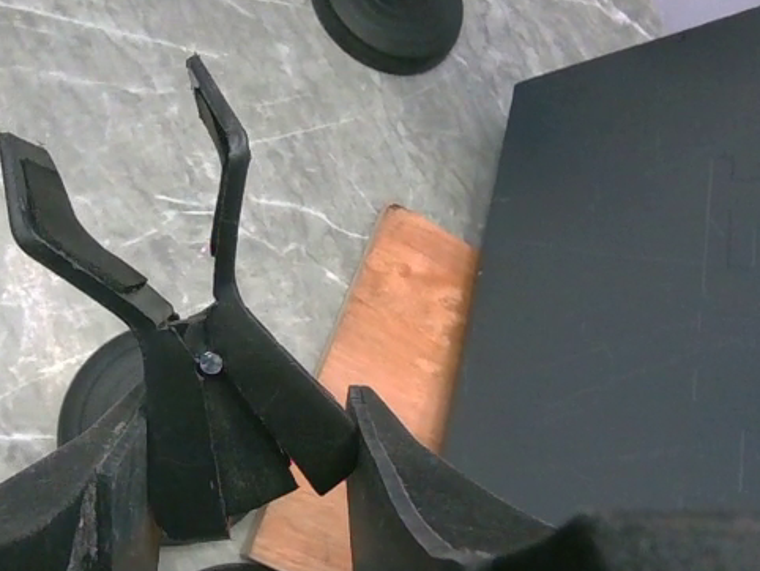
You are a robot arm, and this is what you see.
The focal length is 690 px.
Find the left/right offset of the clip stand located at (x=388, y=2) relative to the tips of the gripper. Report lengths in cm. Right: 7.1 centimeters.
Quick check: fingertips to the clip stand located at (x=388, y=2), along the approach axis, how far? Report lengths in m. 0.360 meters.
